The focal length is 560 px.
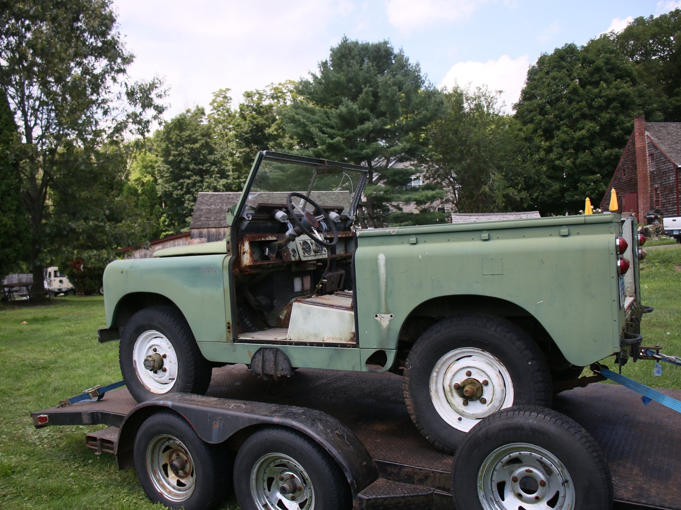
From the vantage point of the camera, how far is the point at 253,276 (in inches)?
175

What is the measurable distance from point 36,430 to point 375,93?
22.8 meters

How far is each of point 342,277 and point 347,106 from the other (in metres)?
20.1

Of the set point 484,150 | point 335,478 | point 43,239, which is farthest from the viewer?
point 484,150

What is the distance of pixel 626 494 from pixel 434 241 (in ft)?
5.20

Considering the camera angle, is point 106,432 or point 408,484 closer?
point 408,484

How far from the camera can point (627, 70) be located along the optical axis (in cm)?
3465

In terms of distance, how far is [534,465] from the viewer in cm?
266

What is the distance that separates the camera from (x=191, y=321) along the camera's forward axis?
417 centimetres

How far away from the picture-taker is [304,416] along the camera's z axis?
3.23 meters

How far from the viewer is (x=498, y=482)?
2729 millimetres

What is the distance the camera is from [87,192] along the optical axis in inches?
792

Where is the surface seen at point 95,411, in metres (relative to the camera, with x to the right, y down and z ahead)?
(-1.91, 1.22, 4.33)

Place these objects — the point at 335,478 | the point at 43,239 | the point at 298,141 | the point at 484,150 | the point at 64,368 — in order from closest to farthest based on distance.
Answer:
the point at 335,478, the point at 64,368, the point at 43,239, the point at 298,141, the point at 484,150

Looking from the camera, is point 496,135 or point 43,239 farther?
point 496,135

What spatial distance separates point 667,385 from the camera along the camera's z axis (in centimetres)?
579

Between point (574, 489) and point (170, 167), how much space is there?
40835mm

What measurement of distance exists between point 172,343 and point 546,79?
119ft

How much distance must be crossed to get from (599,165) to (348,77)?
17954mm

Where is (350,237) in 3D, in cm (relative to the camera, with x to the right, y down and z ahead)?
(9, -16, 511)

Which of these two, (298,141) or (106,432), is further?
(298,141)

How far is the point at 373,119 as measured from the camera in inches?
959

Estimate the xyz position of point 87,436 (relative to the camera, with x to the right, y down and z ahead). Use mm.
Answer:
(-1945, 1396, 4271)
